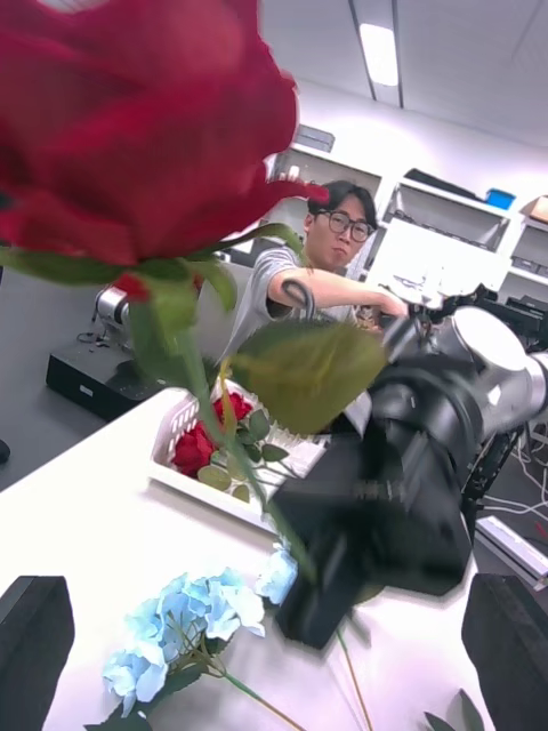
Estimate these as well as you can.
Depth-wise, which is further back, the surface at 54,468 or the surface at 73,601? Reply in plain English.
The farther one is the surface at 54,468.
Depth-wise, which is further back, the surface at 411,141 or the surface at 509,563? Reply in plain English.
The farther one is the surface at 411,141.
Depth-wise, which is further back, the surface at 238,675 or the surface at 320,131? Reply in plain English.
The farther one is the surface at 320,131.
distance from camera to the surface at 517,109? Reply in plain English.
About 4.17 metres.
